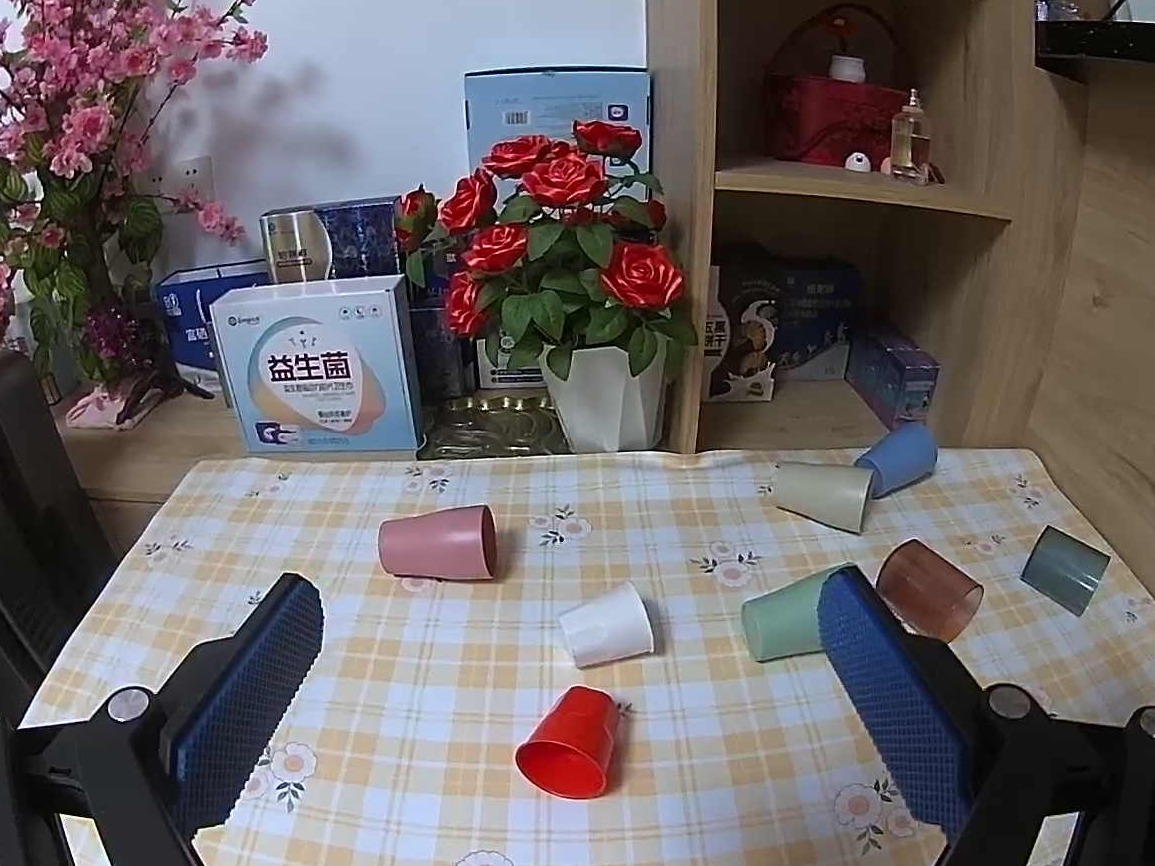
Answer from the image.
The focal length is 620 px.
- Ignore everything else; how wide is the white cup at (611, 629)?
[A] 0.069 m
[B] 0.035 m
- A
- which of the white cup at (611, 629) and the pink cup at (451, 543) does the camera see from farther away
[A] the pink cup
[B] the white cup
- A
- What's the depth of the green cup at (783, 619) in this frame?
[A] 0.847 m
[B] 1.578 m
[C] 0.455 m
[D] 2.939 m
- C
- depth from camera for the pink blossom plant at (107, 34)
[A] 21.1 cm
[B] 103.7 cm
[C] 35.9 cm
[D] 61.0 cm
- D
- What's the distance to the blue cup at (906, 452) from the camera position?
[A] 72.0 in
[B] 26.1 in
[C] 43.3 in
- B
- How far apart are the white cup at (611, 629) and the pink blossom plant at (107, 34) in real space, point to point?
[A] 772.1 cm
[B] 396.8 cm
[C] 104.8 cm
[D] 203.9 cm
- C
